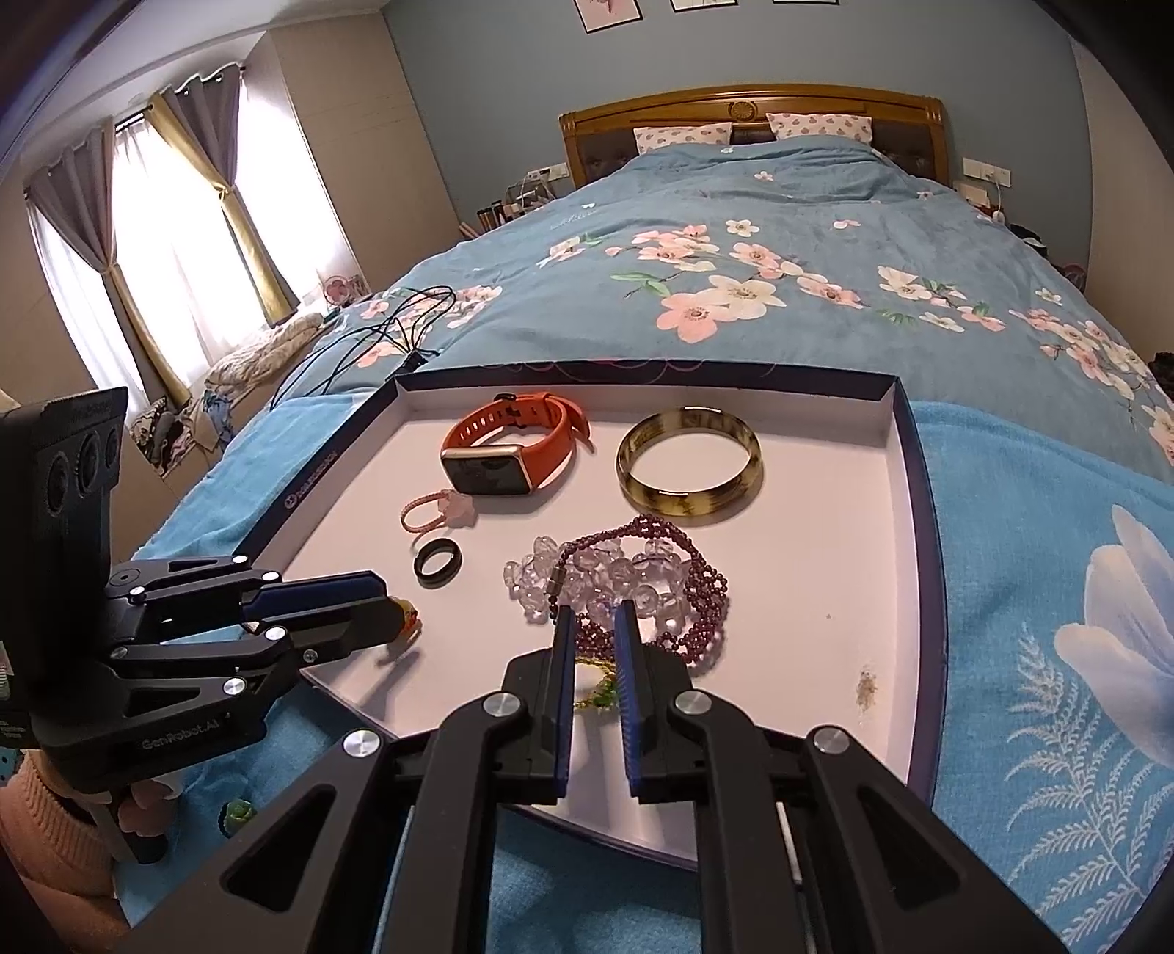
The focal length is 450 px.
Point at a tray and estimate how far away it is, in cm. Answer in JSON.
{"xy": [829, 561], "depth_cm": 14.1}
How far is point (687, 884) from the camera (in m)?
0.086
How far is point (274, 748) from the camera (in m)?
0.137
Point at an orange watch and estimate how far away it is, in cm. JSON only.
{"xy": [478, 468], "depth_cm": 19.4}
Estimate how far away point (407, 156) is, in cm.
188.1
